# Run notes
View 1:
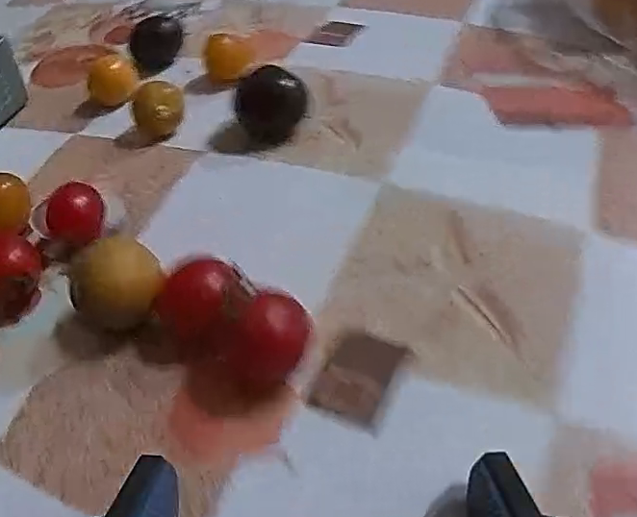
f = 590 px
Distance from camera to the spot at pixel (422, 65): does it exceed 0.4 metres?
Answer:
No.
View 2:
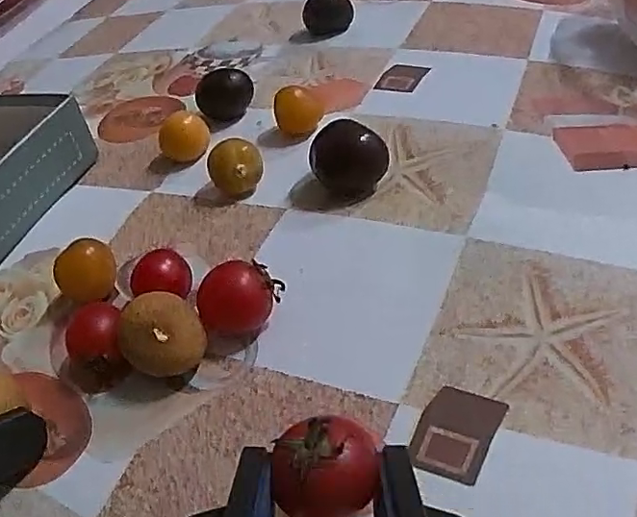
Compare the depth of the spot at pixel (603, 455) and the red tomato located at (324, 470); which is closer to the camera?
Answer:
The red tomato located at (324, 470).
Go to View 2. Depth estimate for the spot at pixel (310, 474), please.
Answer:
0.10 metres.
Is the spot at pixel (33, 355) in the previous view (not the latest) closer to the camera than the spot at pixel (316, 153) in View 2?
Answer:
Yes.
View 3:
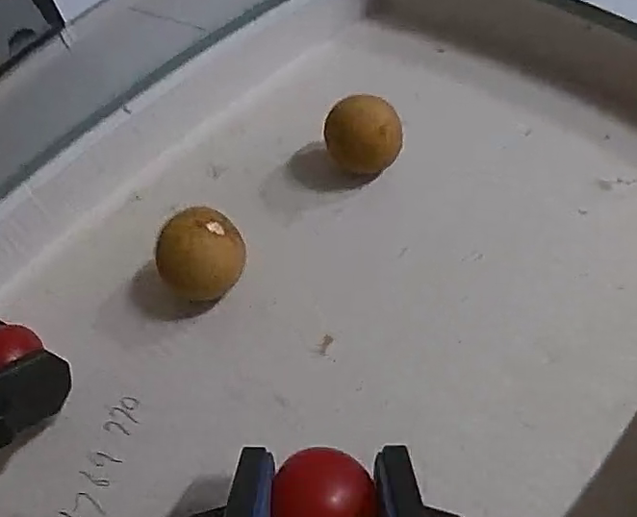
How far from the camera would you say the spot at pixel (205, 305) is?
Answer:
0.17 metres.
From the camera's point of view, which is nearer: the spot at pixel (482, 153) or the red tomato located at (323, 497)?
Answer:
The red tomato located at (323, 497).
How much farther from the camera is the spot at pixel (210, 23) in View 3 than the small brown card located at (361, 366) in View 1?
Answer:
1.26 metres.
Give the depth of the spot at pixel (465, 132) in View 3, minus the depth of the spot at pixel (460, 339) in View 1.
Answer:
0.06 metres.
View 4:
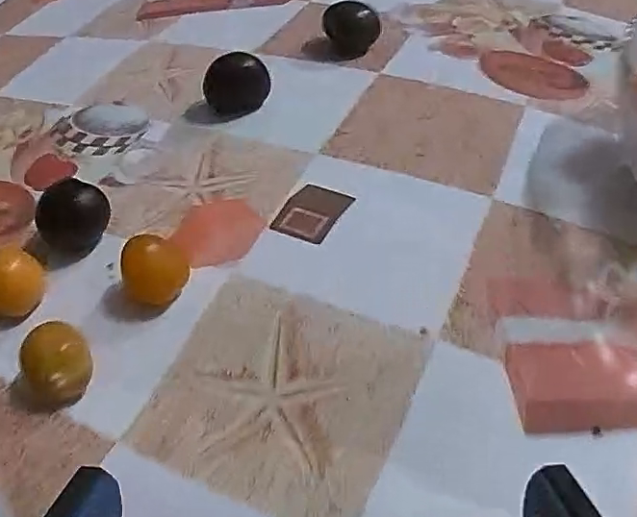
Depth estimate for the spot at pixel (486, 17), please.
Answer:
0.29 metres.
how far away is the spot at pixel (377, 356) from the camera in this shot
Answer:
0.16 metres.
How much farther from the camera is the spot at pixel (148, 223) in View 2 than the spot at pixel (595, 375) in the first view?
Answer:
0.09 metres.
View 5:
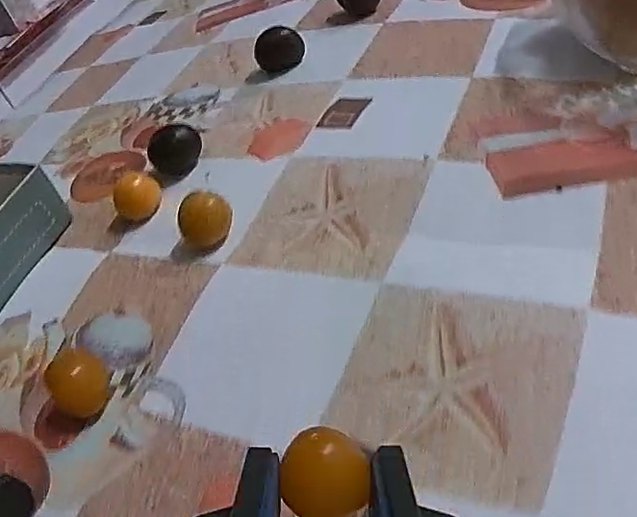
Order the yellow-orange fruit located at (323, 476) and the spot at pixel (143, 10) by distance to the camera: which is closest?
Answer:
The yellow-orange fruit located at (323, 476).
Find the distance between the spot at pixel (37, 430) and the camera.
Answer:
0.19 metres.
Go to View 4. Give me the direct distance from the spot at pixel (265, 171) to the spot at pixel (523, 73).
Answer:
0.13 metres.
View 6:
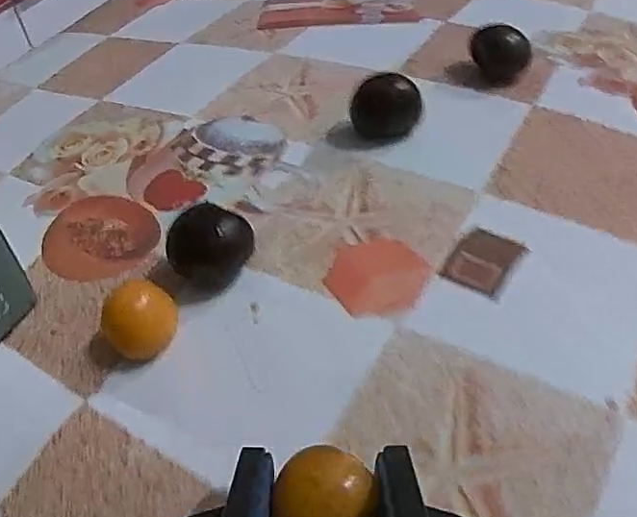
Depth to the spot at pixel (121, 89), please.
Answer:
0.28 metres.
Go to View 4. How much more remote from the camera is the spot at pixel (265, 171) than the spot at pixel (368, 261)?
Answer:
0.03 metres.
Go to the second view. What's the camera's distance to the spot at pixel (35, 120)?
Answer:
0.28 metres.
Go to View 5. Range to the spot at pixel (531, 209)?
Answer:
0.19 metres.
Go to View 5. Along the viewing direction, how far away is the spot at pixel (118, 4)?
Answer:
2.13 metres.
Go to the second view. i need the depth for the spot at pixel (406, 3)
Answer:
0.32 metres.
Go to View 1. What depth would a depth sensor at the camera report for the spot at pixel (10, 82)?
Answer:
0.24 metres.
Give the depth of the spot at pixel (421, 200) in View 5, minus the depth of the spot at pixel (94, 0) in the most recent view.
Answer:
-1.62 metres.
